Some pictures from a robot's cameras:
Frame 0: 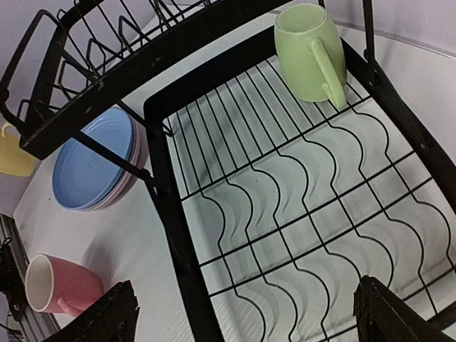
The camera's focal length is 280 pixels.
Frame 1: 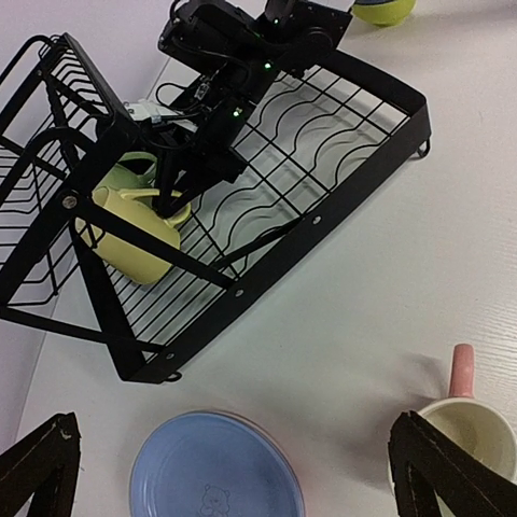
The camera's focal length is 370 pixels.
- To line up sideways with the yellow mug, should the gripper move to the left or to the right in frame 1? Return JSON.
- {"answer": "left"}
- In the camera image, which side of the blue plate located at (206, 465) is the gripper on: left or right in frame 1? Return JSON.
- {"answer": "right"}
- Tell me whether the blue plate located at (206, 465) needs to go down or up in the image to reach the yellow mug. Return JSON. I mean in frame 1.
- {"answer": "up"}
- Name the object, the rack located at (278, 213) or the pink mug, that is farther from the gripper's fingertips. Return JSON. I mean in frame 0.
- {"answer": "pink mug"}
